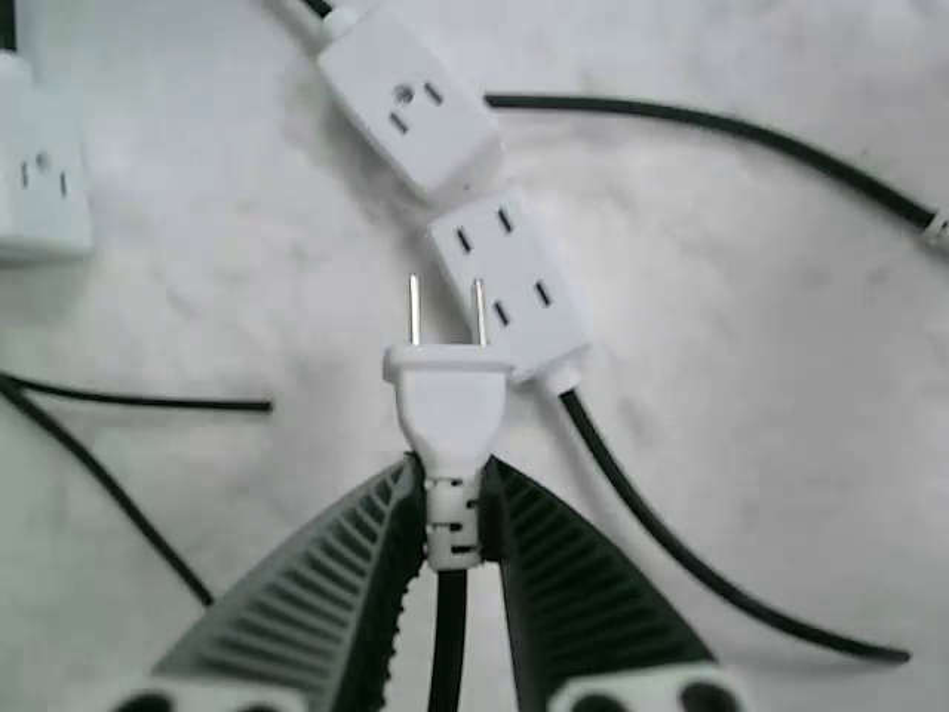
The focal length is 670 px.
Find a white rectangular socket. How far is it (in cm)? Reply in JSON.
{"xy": [436, 132], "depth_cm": 17.7}
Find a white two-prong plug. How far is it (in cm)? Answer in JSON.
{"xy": [450, 384], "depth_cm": 12.7}
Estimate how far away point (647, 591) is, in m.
0.093
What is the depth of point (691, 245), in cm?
19.2
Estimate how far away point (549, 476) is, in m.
0.187
